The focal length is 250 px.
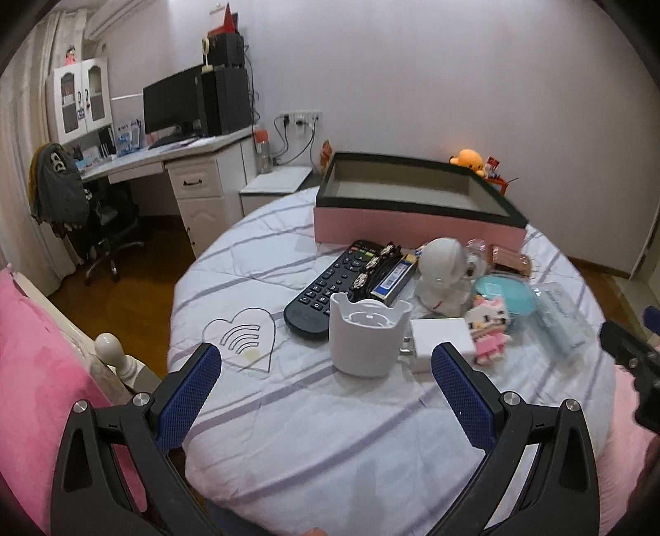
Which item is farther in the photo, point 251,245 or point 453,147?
point 453,147

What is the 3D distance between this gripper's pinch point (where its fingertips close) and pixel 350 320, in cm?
3.3

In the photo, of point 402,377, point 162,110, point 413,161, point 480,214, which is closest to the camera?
point 402,377

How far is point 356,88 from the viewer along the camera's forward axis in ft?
3.620

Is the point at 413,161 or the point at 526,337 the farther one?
the point at 413,161

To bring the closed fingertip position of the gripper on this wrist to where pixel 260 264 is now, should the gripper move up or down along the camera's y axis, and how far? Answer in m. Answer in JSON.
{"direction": "up", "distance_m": 0.042}

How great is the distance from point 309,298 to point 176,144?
1380 mm

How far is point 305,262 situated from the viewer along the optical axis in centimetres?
27.6

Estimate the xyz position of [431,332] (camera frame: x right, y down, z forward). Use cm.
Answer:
(8.2, 4.6, 17.8)

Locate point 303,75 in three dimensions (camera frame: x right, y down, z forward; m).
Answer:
(-0.110, -1.079, 1.091)

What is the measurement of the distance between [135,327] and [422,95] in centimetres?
197.2

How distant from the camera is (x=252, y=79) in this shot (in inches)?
44.16

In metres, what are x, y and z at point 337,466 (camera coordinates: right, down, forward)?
(0.008, 0.117, 0.119)

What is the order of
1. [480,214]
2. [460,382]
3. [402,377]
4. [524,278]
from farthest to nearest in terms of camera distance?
1. [480,214]
2. [524,278]
3. [402,377]
4. [460,382]

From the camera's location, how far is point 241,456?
0.123 meters

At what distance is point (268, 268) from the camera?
267 mm

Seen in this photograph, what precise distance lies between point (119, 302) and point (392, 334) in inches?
64.92

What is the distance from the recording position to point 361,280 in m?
0.220

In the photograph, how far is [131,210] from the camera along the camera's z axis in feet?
4.631

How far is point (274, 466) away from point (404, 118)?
1.495 meters

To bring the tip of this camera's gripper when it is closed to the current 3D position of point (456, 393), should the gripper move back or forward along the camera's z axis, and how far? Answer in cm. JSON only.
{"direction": "back", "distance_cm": 5.1}

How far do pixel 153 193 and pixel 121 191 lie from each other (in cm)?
46.2

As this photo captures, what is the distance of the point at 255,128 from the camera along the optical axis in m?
1.242

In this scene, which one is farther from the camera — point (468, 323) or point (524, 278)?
point (524, 278)

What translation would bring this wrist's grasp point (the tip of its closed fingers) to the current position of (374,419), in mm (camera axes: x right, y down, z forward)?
(33, 62, 13)

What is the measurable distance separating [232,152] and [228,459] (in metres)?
1.245

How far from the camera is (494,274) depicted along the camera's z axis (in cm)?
21.6
